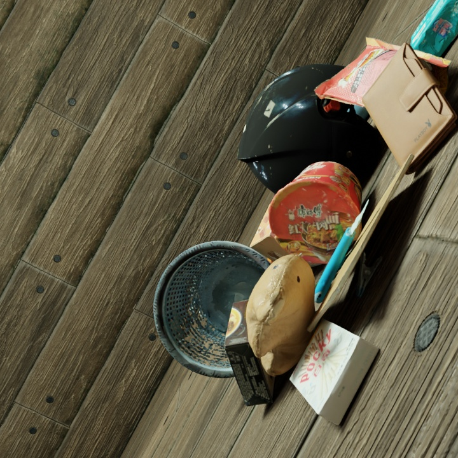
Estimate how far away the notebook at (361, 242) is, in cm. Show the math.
Endpoints: (412, 154), (310, 331)
Physical span ≈ 24.9 cm
Apparent span = √((412 − 310)² + (331 − 154)²) = 204 px
Focal length ≈ 580 px
Distance from the camera = focal length × physical span / apparent span = 580 × 24.9 / 204 = 70.8 cm
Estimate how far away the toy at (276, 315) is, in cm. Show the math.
Endpoints: (280, 257), (279, 374)
Physical span ≈ 14.6 cm
Apparent span = √((280 − 279)² + (374 − 257)²) = 117 px
Distance from the camera = focal length × physical span / apparent span = 580 × 14.6 / 117 = 72.4 cm
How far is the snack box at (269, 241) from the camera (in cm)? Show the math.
Endpoints: (267, 208), (291, 253)
Physical span ≈ 8.6 cm
Apparent span = √((291 − 267)² + (253 − 208)²) = 51 px
Distance from the camera = focal length × physical span / apparent span = 580 × 8.6 / 51 = 97.8 cm
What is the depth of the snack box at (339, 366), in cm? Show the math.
Endpoints: (357, 335), (316, 413)
Physical span ≈ 9.6 cm
Apparent span = √((357 − 316)² + (413 − 335)²) = 88 px
Distance from the camera = focal length × physical span / apparent span = 580 × 9.6 / 88 = 63.3 cm
